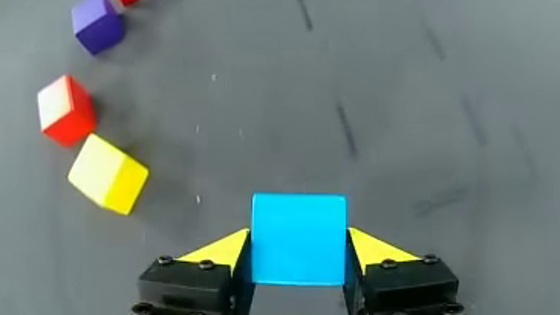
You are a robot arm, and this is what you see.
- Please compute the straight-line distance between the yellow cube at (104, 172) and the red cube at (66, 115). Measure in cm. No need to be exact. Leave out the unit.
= 5
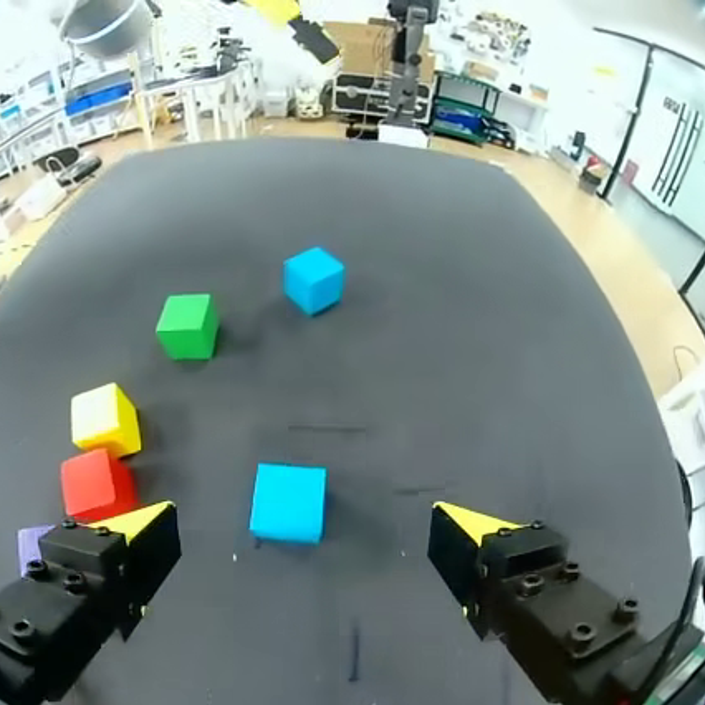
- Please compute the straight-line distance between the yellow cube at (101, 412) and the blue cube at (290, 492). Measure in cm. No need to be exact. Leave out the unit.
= 11
